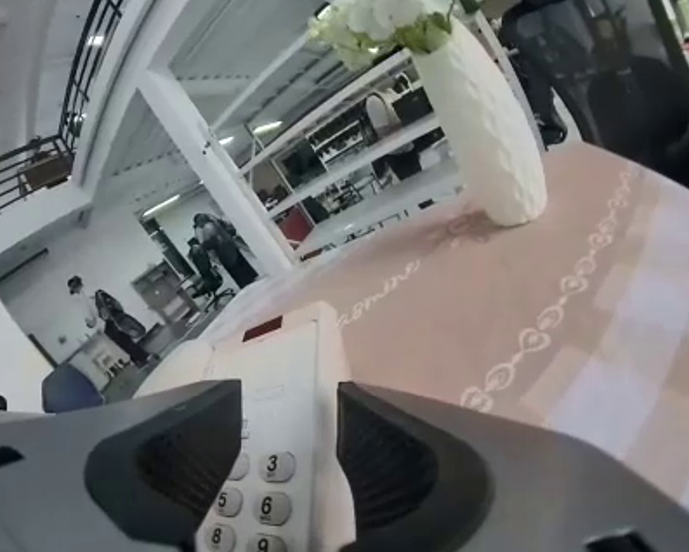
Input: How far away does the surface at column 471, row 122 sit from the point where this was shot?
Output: Depth: 19.5 centimeters.
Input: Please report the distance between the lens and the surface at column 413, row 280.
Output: About 27.0 centimeters.
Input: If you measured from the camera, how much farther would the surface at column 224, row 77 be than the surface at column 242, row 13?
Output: The surface at column 224, row 77 sits 101.5 centimeters further back.
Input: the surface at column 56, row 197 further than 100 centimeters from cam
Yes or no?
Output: yes
